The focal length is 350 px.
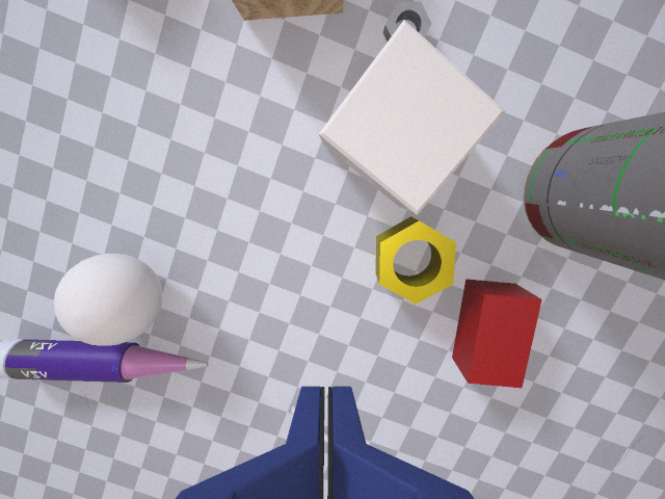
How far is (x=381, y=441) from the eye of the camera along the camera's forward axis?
187 mm

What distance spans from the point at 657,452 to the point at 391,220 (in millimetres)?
191

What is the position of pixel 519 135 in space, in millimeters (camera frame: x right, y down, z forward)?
(83, -50, 154)

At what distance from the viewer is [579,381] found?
177 millimetres

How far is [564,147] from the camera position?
13.6 centimetres

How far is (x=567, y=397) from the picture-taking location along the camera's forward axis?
17.9 cm

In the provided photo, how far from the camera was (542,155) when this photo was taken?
14.8 cm

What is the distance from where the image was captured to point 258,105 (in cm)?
15.3

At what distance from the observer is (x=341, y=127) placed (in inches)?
4.46

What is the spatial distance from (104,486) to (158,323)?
0.351 feet

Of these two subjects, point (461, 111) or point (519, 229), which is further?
point (519, 229)

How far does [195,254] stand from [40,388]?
0.116 m

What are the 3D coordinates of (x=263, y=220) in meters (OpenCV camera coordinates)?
(-0.033, -0.014, 0.164)

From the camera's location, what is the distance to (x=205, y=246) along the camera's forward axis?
16.7 centimetres

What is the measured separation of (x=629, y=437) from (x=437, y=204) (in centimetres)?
16.3

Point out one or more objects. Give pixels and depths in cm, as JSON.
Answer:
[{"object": "ball", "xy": [108, 299], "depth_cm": 13.5}, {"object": "block", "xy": [495, 333], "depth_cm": 14.9}, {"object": "cube", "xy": [409, 121], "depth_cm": 11.3}, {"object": "nut", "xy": [429, 276], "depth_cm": 15.7}, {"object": "marker", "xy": [86, 361], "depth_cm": 16.1}]

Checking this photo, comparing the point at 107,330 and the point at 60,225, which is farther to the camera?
the point at 60,225

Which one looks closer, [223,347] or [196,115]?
[196,115]
